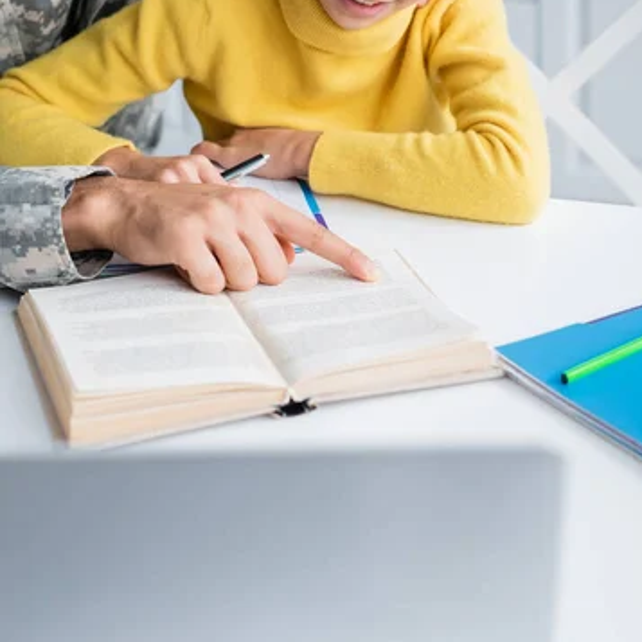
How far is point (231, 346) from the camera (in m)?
1.464
